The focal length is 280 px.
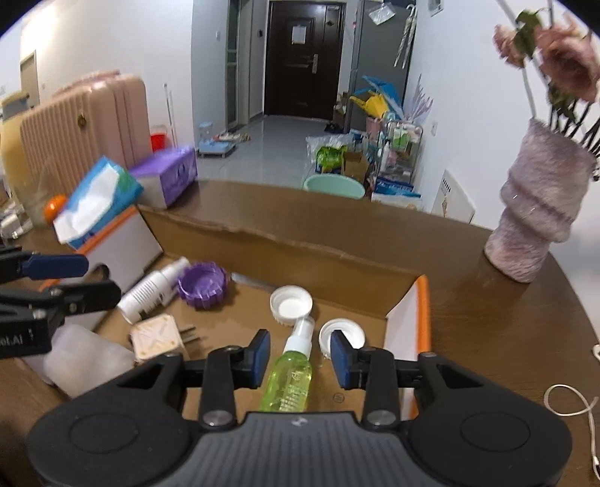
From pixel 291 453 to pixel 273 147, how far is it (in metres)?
3.264

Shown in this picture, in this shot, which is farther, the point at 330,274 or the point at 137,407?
the point at 330,274

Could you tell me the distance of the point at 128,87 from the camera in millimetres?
340

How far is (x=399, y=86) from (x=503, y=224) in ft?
8.547

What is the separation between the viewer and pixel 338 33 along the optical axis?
3.073 metres

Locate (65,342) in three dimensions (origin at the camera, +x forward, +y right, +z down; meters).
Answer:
(0.177, -0.211, 0.064)

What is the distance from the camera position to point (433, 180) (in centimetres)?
136.5

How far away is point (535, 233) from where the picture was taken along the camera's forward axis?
294mm

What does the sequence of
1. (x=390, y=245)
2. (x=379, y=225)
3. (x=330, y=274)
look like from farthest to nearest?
1. (x=379, y=225)
2. (x=390, y=245)
3. (x=330, y=274)

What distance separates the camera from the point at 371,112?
2.168 meters

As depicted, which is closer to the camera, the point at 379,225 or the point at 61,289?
the point at 61,289

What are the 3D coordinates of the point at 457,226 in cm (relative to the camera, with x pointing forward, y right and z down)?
(45.2, 28.8, -8.1)

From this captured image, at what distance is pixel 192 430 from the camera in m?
0.051

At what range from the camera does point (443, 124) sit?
1.249 metres

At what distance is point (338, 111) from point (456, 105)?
9.416 feet

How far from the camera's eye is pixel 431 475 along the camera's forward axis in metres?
0.036

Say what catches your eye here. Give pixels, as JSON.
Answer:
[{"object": "green bottle", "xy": [289, 378]}]

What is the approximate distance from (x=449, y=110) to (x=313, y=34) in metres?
3.456
